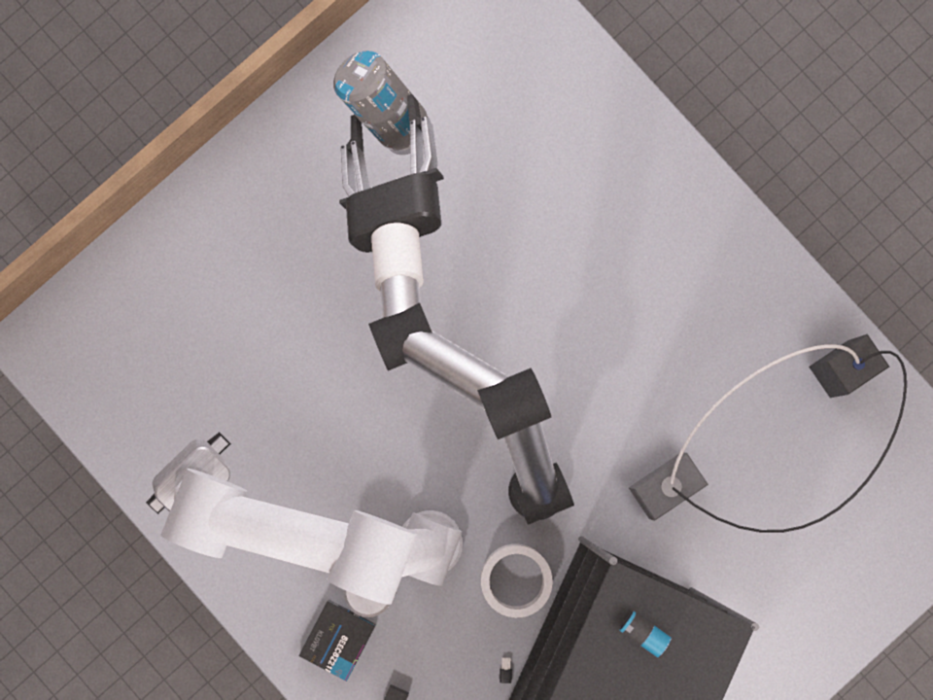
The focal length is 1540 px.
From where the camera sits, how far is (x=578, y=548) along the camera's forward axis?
2.146 m

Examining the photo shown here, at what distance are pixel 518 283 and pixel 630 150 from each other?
250 millimetres

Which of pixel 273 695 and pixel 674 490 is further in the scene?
pixel 273 695

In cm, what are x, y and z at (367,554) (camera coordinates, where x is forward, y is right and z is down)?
(151.9, -9.8, 20.2)

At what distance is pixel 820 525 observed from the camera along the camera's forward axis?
2.158 meters

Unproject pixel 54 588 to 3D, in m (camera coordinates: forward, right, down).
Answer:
(2.896, -0.776, 0.450)

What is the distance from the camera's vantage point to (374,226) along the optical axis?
1.857m

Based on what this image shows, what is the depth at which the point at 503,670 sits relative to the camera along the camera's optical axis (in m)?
2.132

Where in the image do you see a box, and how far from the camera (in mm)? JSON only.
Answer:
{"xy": [337, 640], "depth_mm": 2120}

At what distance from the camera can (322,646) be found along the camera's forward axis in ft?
6.954

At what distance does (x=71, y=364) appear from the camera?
217.7 centimetres

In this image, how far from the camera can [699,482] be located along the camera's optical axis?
2093 millimetres

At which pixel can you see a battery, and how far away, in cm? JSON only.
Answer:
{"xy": [645, 634], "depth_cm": 164.5}

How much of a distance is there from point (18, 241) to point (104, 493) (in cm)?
51.1

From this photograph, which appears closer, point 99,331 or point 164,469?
point 164,469

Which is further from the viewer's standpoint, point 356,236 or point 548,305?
point 548,305

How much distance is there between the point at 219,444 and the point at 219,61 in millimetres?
1359

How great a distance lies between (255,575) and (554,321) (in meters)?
0.553

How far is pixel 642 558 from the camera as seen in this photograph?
2155 mm
